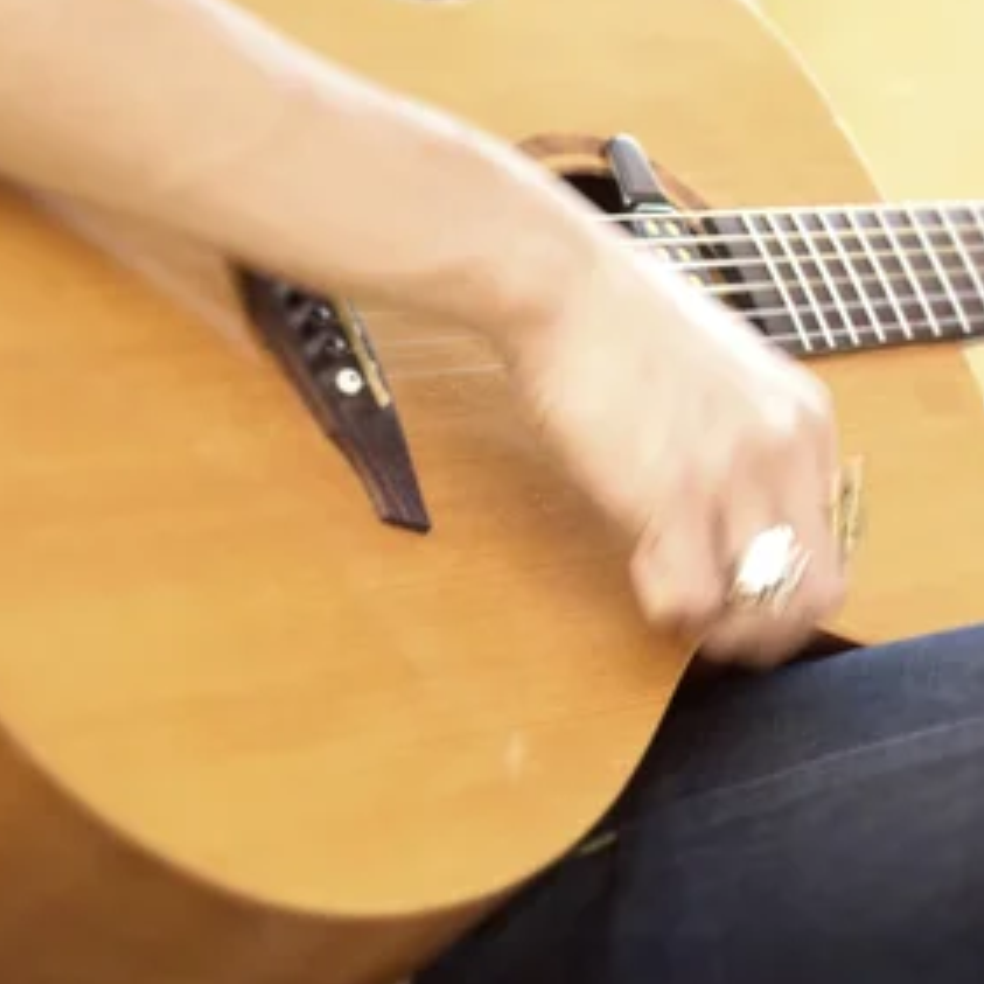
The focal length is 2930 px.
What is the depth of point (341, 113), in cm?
100.2
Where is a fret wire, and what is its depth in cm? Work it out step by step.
Pixel: (800, 278)
Edge pixels: (772, 215), (831, 348)
Size in pixels = √((831 − 772)² + (348 − 215)²) = 145 px
True size ≈ 6.1 cm
Distance = focal length × true size / size in pixels = 2930 × 6.1 / 145 = 123.3 cm
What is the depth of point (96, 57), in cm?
96.0
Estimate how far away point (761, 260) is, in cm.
122.3
